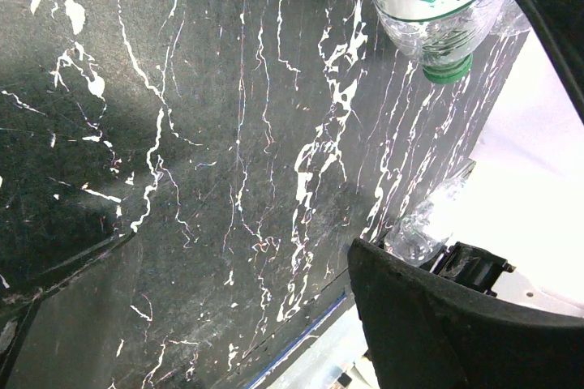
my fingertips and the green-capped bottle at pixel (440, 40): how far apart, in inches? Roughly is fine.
My estimate: 6 in.

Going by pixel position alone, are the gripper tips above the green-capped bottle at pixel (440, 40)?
No.

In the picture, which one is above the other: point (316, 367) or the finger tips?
In the picture, the finger tips are above point (316, 367).

